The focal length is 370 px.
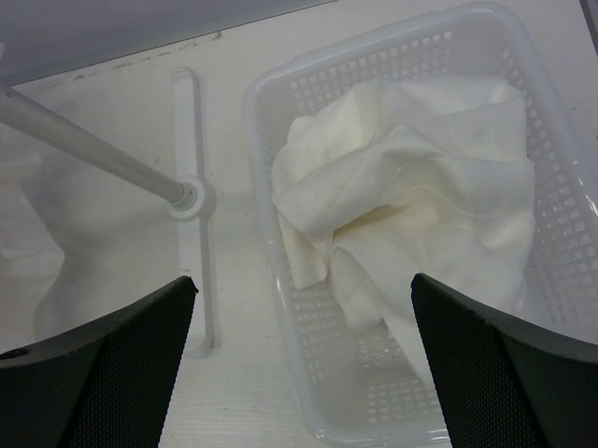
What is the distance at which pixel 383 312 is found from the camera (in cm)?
28.8

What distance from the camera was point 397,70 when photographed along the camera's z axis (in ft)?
1.230

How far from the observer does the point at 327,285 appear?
14.05 inches

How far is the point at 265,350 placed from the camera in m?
0.409

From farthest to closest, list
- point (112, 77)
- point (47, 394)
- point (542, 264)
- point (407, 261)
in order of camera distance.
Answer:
point (112, 77) > point (542, 264) > point (407, 261) > point (47, 394)

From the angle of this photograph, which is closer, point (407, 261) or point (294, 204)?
point (407, 261)

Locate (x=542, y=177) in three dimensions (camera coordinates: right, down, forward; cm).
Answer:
(20.5, -4.5, 31.6)

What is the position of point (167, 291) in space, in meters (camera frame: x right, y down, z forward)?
(-0.046, 0.021, 0.123)

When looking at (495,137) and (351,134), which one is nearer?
(495,137)

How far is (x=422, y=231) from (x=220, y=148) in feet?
0.964

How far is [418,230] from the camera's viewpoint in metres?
0.305

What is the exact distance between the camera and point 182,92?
0.492 metres

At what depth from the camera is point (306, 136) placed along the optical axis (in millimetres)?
352

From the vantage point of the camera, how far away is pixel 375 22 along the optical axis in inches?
18.43

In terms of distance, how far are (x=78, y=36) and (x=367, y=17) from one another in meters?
0.432

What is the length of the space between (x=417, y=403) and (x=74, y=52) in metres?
0.676

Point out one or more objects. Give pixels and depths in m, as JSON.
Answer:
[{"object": "basket", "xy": [355, 75], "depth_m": 0.372}, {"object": "skirt", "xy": [411, 177], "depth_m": 0.292}]

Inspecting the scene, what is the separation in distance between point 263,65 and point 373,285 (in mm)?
354
